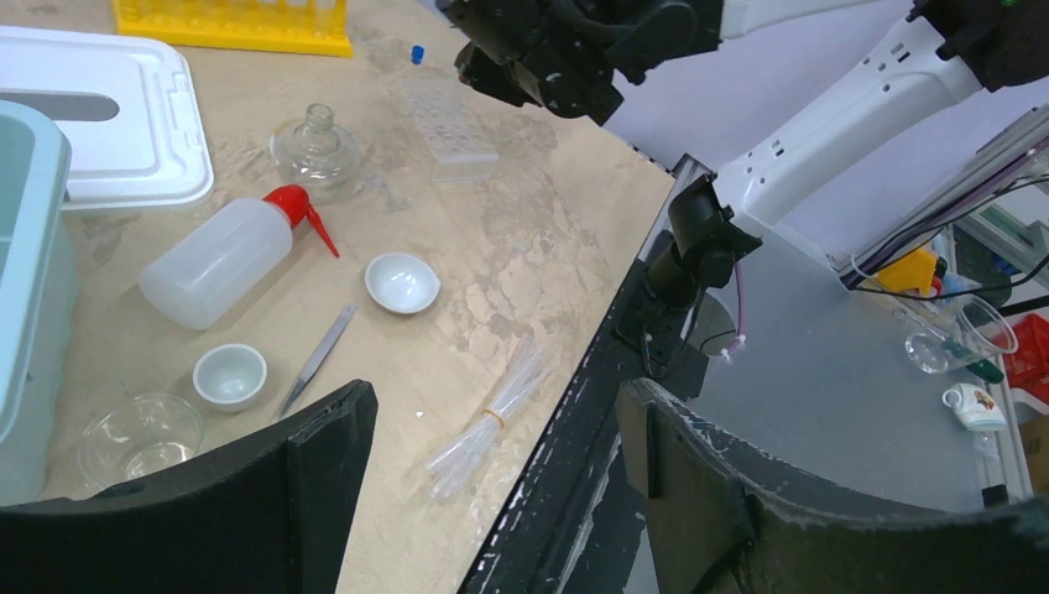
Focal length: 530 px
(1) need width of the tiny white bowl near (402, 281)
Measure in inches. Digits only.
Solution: 2.5
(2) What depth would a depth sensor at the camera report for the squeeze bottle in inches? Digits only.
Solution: 14.9
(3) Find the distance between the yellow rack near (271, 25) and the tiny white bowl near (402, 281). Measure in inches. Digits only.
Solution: 14.6
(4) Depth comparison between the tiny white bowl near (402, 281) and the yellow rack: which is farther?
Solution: yellow rack
